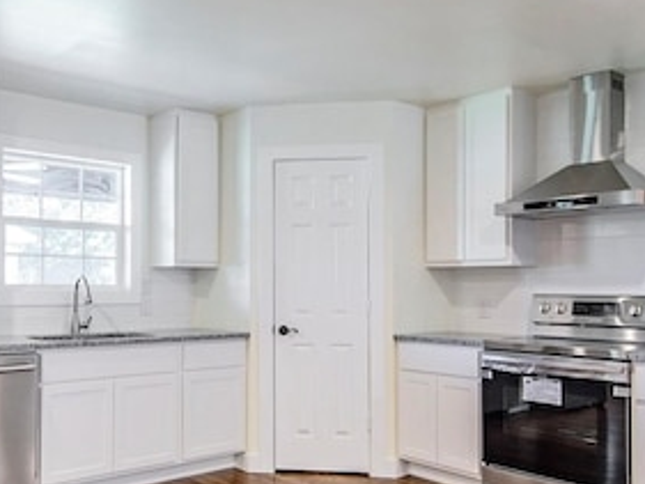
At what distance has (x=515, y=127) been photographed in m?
4.59

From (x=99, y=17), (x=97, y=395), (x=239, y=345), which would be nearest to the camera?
(x=99, y=17)

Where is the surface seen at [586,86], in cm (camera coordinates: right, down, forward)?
(147, -88, 431)

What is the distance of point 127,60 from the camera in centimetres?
368

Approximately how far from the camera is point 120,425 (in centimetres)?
400

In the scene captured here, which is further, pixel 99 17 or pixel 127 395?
pixel 127 395

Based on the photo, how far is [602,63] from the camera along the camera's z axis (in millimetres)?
4128

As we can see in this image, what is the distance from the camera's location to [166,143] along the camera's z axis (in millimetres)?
4793

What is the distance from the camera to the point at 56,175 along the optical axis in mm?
4503

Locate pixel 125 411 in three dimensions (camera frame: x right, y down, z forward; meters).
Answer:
(-1.19, 1.02, 4.03)

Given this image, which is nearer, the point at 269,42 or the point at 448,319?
the point at 269,42

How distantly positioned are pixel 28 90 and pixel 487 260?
3079 millimetres

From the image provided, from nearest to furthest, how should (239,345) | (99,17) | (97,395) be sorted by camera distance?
1. (99,17)
2. (97,395)
3. (239,345)

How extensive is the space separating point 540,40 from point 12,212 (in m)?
3.17

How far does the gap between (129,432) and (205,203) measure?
5.43ft

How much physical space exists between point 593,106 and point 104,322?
3.28 metres

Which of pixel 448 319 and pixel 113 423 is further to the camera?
pixel 448 319

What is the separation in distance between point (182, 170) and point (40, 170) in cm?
94

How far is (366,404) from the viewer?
4.60 meters

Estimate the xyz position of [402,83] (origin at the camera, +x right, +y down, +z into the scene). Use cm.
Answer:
(45, -94, 438)

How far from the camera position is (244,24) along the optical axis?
10.6 ft

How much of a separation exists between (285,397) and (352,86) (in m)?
2.04

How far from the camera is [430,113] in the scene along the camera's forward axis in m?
4.99
